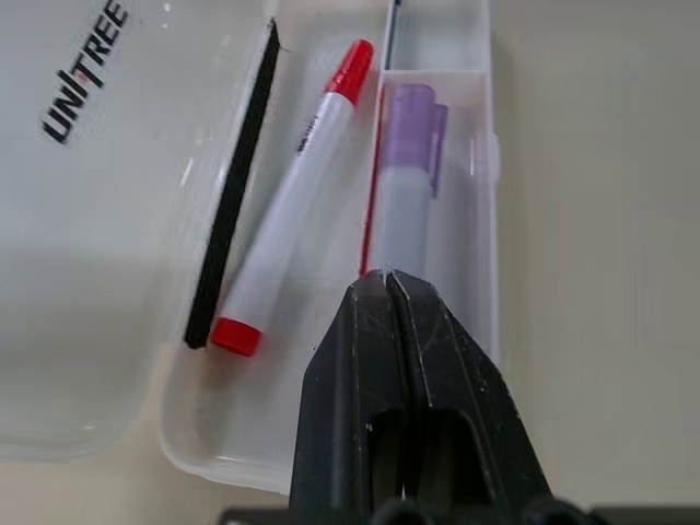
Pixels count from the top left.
(1) distance camera the red marker at 293,203
Report lengths in centimeters. Leave out the unit.
Solution: 14
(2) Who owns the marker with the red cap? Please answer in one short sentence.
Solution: The owner of the marker cannot be determined from the photo.
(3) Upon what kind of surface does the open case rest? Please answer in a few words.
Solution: A plain, pale surface
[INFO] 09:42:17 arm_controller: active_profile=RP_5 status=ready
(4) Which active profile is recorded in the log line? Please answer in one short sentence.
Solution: The active profile recorded is RP_5.
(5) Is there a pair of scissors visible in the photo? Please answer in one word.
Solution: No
